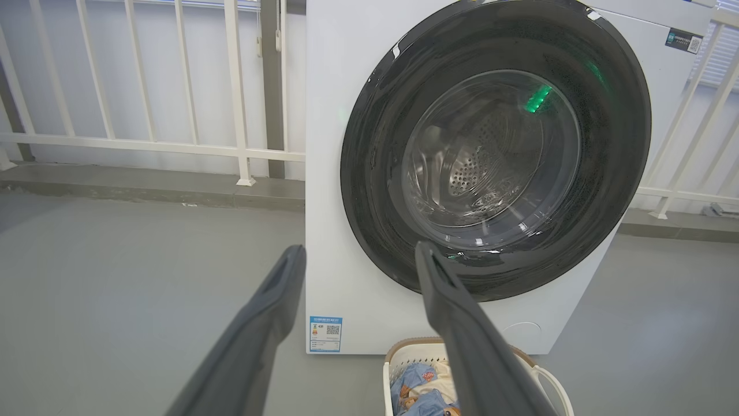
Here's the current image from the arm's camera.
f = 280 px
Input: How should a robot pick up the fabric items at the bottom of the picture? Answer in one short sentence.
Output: Reach down into the basket, pinch a loose fold of cloth and lift it slowly so it doesn't snag on the rim.
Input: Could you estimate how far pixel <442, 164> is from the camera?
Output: 0.466 meters
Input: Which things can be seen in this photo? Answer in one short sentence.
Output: A front-loading washing machine, a basket of clothes, white railings, a grey floor and two dark gripper fingers are in view.
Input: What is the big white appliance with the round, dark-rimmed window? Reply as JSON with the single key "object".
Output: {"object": "front-loading washing machine"}
